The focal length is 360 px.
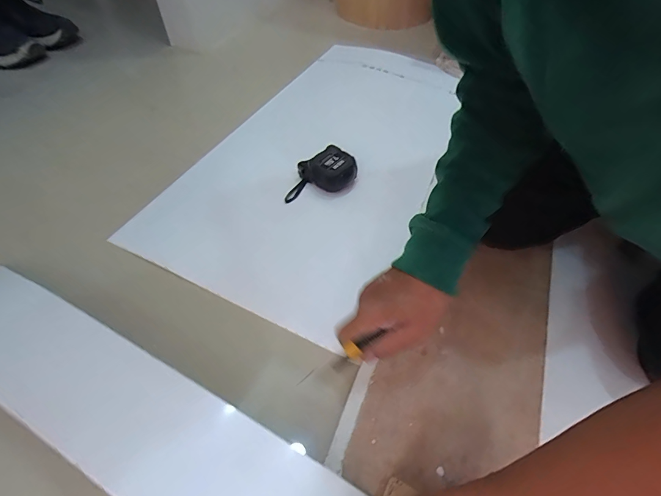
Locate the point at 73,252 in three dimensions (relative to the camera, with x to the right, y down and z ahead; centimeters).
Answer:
(-36.9, 0.7, 51.7)

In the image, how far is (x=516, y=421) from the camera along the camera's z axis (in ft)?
1.289

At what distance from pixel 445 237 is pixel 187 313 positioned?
0.354 meters

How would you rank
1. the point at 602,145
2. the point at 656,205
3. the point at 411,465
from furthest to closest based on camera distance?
the point at 411,465
the point at 656,205
the point at 602,145

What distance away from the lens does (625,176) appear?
0.230m

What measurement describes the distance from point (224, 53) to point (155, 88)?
0.244 meters

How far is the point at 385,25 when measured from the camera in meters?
1.055

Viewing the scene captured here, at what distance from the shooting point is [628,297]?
0.480 meters

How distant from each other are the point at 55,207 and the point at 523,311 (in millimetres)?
1214

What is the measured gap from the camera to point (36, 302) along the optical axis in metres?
0.412

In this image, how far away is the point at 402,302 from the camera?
1.147 feet

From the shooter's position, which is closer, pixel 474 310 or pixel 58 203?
pixel 474 310

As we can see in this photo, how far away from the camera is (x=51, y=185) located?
0.975m

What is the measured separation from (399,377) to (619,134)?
0.320 m

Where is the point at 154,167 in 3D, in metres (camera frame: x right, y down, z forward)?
(-0.573, -0.261, 1.170)

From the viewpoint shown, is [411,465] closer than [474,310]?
Yes

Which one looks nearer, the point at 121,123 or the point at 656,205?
the point at 656,205

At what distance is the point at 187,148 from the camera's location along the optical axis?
49.22 inches

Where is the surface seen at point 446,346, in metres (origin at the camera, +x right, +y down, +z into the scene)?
(0.145, 0.123, 0.447)

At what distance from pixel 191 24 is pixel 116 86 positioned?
25.5cm

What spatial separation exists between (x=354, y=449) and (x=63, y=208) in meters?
1.104

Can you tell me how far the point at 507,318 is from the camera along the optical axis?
18.78 inches

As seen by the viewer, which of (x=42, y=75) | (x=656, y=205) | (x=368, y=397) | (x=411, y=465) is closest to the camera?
(x=656, y=205)
